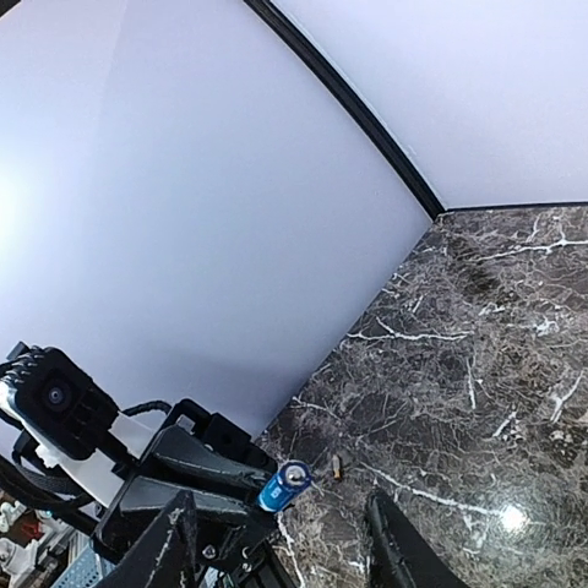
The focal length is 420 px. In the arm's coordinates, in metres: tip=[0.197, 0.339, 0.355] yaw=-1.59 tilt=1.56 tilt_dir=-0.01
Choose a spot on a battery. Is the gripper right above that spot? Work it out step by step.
Battery: pixel (293, 478)
Spot straight below the gripper: below the image
Error right in the image ≈ -0.005 m
Error up in the image ≈ 0.020 m
Image right, in the arm's axes = (cos(yaw), sin(yaw)) = (cos(-1.59), sin(-1.59)) = (-0.019, -1.000)
Image up, in the arm's axes = (-sin(yaw), cos(yaw)) = (1.000, -0.019)
Move = error right * image right + error up * image up = -0.005 * (-0.019, -1.000) + 0.020 * (1.000, -0.019) = (0.020, 0.005) m
Goal = tip + move = (0.197, 0.339) + (0.020, 0.005) = (0.217, 0.344) m
Length of the move = sqrt(0.020^2 + 0.005^2) = 0.021 m
Lined up (within 0.02 m)? 0.021 >= 0.02, so no
